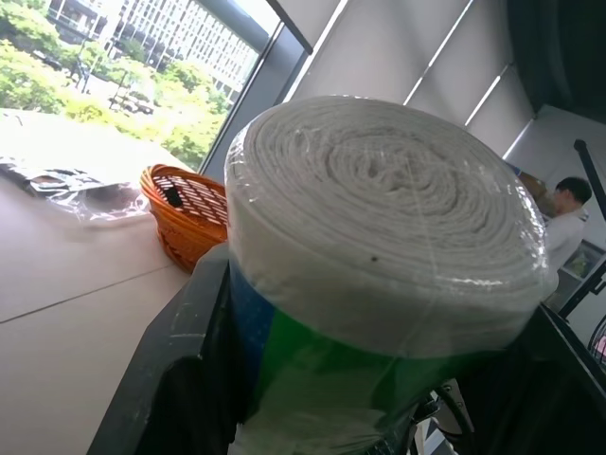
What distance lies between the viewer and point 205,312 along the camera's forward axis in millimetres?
62

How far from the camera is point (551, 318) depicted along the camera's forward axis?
0.218 feet

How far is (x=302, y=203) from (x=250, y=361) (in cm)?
3.0

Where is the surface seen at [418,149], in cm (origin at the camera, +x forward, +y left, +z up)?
(7.0, -2.2, 1.5)

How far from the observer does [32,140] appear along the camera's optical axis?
1.565ft

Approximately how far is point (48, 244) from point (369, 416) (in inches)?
16.72

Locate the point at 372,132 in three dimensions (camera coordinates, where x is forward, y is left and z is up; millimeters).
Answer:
(70, -13, 18)

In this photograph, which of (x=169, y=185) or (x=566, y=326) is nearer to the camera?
(x=566, y=326)

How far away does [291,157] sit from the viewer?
0.199ft

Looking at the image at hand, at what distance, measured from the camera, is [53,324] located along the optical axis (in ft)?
1.009

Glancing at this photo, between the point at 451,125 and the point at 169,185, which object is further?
the point at 169,185

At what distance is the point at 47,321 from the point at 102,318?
4.6cm

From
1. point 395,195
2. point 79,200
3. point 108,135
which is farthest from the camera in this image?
point 108,135

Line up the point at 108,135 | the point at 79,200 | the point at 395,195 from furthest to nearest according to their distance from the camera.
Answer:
the point at 108,135 → the point at 79,200 → the point at 395,195

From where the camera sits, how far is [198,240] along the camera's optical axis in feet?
1.470

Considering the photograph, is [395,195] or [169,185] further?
[169,185]

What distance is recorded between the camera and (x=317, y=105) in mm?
72

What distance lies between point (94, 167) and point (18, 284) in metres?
0.237

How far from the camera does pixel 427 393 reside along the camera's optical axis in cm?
6.9

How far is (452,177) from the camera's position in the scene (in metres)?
0.067

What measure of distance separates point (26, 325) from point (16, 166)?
22.0 cm

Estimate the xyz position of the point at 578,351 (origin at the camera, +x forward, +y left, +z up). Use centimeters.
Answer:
(6.2, -4.6, -2.1)

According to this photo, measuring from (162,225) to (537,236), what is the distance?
462 millimetres
